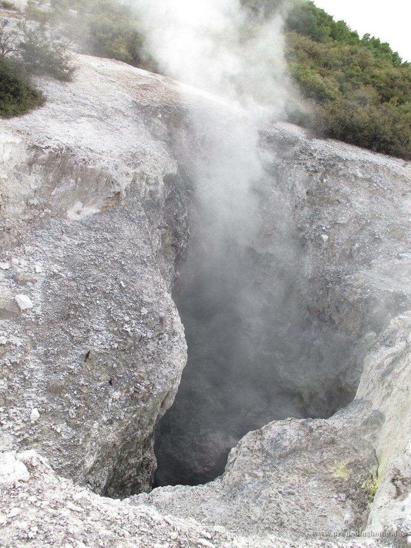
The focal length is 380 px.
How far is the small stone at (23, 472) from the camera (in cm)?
410.9
